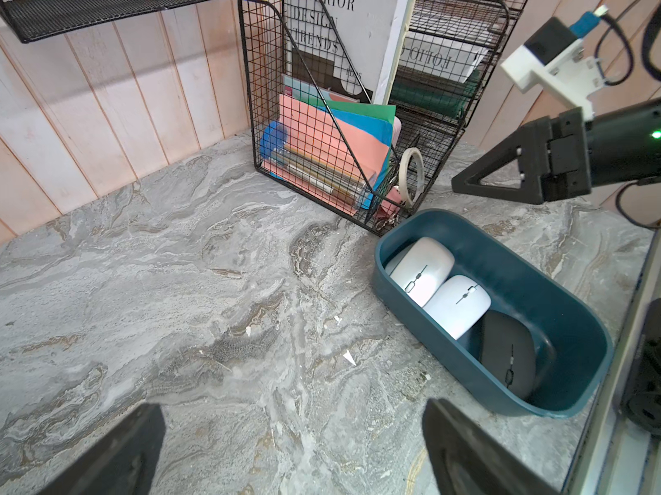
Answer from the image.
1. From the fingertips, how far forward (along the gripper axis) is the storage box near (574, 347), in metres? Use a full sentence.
For the fingertips to be even with the storage box near (574, 347), the arm must advance 0.179 m.
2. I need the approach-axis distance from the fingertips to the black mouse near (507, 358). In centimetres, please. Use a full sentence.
Measured along the approach axis, the fingertips are short of the black mouse near (507, 358) by 17.1 cm.
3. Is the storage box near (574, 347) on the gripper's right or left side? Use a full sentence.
Relative to the gripper, the storage box near (574, 347) is on the right.
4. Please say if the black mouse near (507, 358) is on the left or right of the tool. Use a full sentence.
Relative to my fingers, the black mouse near (507, 358) is on my right.
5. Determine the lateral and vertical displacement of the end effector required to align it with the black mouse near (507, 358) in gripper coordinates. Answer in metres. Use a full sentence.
The sideways and vertical offset from the gripper's axis to the black mouse near (507, 358) is 0.248 m right and 0.157 m down.
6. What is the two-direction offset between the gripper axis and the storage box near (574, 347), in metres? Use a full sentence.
To line the gripper up with the storage box near (574, 347) in its own frame, it should move 0.329 m right and 0.151 m down.
